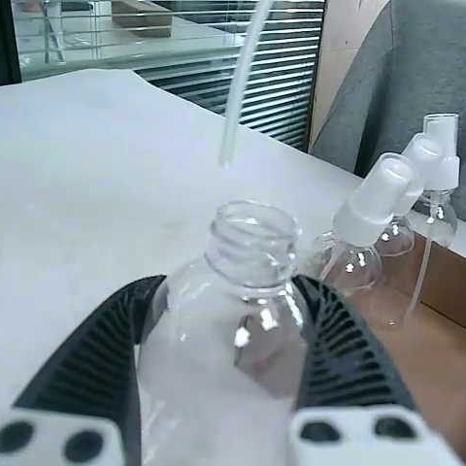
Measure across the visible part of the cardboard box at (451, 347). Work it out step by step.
Real size ≈ 12.4 cm
Edge pixels: (451, 251), (451, 444)
Size in the image = 444 − 251 = 193 px
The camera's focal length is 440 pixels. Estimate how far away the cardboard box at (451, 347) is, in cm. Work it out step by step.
Distance from the camera = focal length × real size / size in the image = 440 × 12.4 / 193 = 28.3 cm
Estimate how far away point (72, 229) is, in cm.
35.5
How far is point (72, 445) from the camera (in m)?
0.07
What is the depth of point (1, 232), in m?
0.34
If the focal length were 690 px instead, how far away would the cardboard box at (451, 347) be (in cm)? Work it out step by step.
Distance from the camera = focal length × real size / size in the image = 690 × 12.4 / 193 = 44.3 cm
